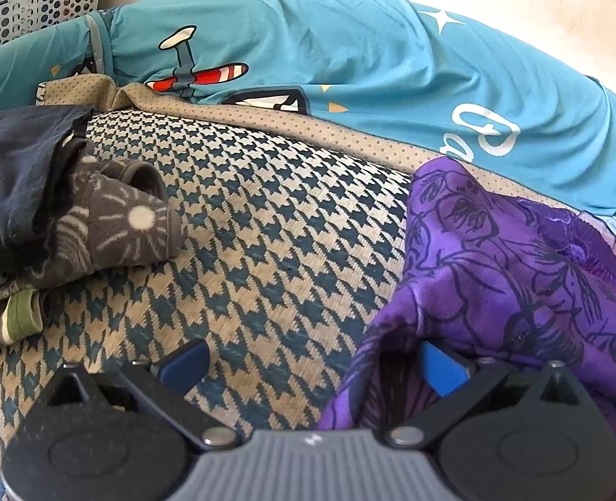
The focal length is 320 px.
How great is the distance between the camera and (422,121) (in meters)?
0.287

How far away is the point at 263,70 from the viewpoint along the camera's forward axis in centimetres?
33.0

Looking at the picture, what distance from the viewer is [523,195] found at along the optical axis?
0.263 meters

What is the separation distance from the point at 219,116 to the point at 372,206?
0.685 feet

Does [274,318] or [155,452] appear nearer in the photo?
[155,452]

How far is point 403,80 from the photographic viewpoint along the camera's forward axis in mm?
275

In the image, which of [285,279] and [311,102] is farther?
[311,102]

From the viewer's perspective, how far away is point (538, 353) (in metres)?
0.123

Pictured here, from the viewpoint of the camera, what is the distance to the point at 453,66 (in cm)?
25.7

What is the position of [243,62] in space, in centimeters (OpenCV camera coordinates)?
(-8.0, -23.1, 33.8)

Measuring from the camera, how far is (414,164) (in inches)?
11.45

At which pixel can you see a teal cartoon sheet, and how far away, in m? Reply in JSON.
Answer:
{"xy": [348, 58], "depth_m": 0.293}

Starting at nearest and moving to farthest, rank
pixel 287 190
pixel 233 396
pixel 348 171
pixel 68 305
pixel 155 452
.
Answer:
pixel 155 452 → pixel 233 396 → pixel 68 305 → pixel 287 190 → pixel 348 171

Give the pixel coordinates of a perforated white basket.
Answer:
(28, 10)

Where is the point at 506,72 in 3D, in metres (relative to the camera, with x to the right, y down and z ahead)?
(0.200, -0.186, 0.241)

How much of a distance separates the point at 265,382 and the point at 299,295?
5.6 centimetres

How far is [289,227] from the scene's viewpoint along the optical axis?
22.0 centimetres

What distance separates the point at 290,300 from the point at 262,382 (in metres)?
0.051

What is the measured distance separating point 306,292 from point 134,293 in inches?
4.08
